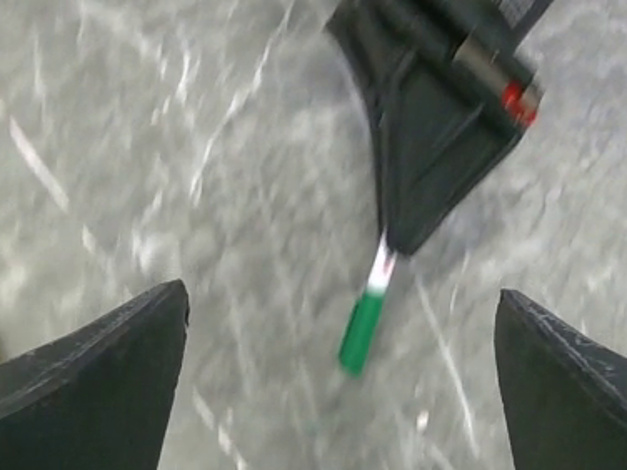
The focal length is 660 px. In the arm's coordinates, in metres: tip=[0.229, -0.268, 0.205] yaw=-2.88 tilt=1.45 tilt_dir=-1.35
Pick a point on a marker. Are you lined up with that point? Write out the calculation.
Marker: at (362, 324)
Spot straight below the gripper: (251, 468)
Gap right in the picture ~ 0.043 m
Gap up in the picture ~ 0.061 m
Picture right, in the arm's axes = (cos(yaw), sin(yaw)) = (cos(-2.88), sin(-2.88)) = (-0.966, -0.259)
Picture up, in the arm's axes = (-sin(yaw), cos(yaw)) = (0.259, -0.966)
Move = gap right * picture right + gap up * picture up = 0.043 * (-0.966, -0.259) + 0.061 * (0.259, -0.966) = (-0.026, -0.070) m
Target = tip + move = (0.229, -0.268) + (-0.026, -0.070) = (0.203, -0.338) m
Distance to move = sqrt((-0.026)**2 + (-0.070)**2) = 0.075 m
Lined up (within 0.02 m)? 0.075 >= 0.02, so no
